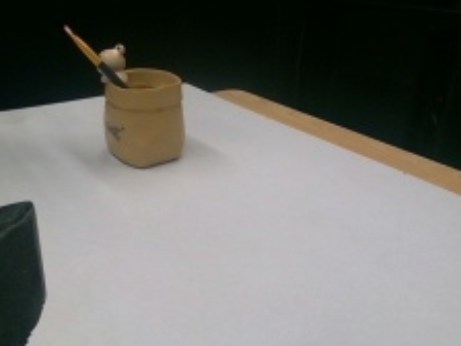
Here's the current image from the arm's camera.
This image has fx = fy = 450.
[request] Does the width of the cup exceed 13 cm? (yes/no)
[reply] no
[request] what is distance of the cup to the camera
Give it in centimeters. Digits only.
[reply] 39.9
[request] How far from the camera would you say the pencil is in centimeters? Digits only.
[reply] 41.7
